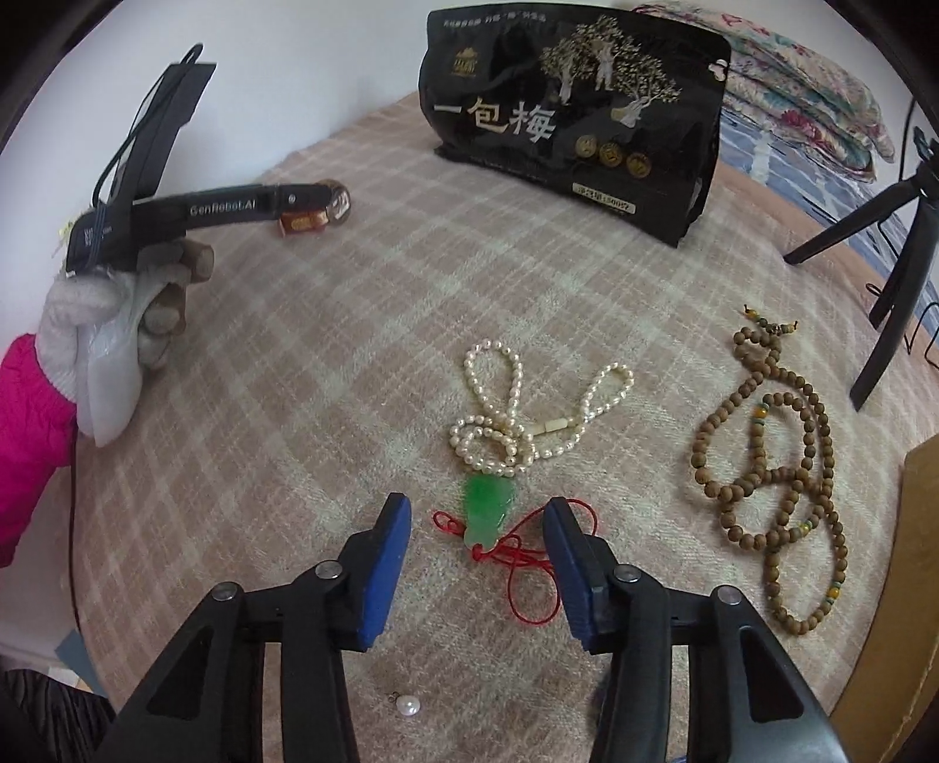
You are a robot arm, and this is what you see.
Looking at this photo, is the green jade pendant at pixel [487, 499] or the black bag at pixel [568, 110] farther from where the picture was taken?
black bag
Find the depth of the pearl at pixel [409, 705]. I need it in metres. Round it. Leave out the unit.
0.09
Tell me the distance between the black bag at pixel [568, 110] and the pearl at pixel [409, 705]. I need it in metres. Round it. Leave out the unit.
0.32
